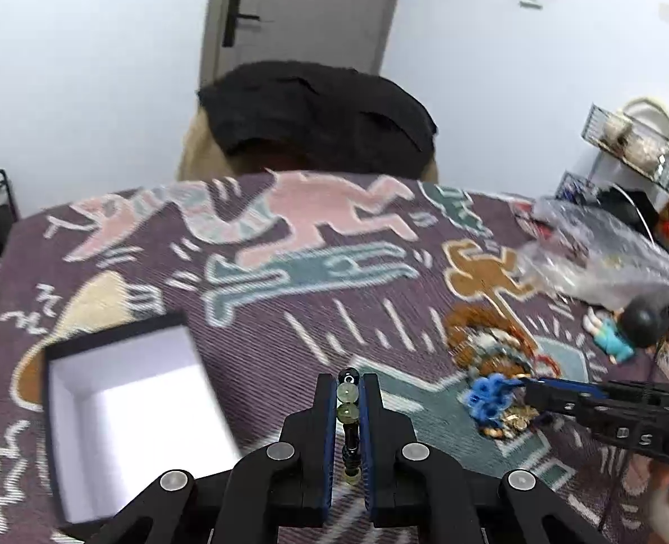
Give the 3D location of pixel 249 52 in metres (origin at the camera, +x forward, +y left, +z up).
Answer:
(1.292, 0.384, 0.988)

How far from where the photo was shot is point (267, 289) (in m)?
0.314

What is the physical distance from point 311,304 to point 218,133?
0.390 meters

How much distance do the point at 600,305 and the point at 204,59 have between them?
1.600 m

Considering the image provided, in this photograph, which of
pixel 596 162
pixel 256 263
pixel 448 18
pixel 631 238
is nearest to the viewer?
pixel 256 263

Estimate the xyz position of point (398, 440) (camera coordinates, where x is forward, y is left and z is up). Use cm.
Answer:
(8.0, -1.6, -4.3)

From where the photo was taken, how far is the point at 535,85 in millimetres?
838

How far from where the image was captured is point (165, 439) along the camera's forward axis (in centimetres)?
18.3

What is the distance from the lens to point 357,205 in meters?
0.458

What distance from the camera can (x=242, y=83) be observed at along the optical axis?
1.858ft

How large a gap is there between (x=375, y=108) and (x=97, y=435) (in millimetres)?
664

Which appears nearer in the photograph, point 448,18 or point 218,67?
point 448,18

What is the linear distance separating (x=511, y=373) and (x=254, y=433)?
210mm

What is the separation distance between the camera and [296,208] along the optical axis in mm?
425

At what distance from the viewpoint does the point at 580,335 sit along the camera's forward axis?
0.338 meters

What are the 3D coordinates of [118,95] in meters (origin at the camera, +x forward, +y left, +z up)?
(1.151, 0.946, 0.786)

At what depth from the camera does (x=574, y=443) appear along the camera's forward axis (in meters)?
0.219

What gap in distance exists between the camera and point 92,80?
104.4 cm

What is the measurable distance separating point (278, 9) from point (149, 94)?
0.678m

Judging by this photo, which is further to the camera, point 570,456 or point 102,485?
point 570,456

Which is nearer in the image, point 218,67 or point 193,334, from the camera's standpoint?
point 193,334

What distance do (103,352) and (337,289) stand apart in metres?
0.215

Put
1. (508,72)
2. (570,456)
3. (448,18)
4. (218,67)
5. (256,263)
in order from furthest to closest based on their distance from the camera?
1. (218,67)
2. (448,18)
3. (508,72)
4. (256,263)
5. (570,456)
